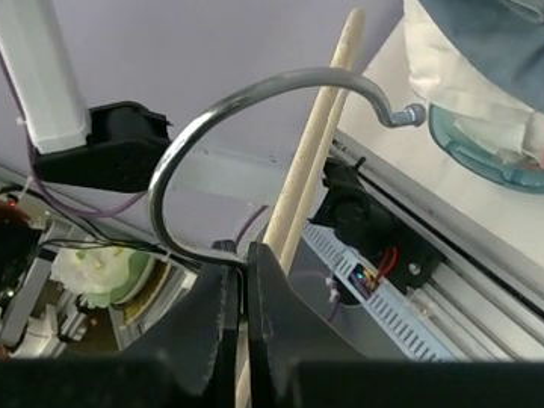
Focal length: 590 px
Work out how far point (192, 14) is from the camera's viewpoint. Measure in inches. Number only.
34.8
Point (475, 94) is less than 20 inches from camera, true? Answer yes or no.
no
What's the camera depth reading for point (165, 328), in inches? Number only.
3.6
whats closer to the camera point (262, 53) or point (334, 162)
point (334, 162)
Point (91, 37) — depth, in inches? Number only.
33.1
